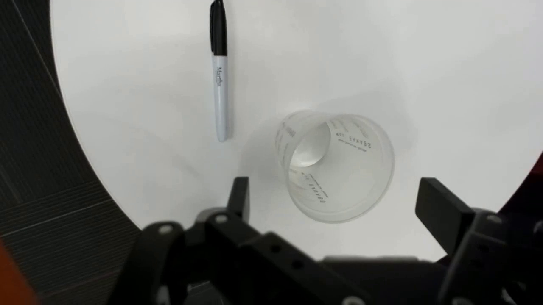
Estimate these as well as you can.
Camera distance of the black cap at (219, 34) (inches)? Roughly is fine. 12 in.
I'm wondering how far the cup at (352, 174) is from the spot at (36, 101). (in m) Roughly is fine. 1.03 m.
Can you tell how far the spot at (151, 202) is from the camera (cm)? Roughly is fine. 35 cm.
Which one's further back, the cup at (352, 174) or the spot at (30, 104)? The spot at (30, 104).
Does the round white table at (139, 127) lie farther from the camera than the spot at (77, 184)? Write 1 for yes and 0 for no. 0
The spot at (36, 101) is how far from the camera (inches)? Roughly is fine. 37 in.
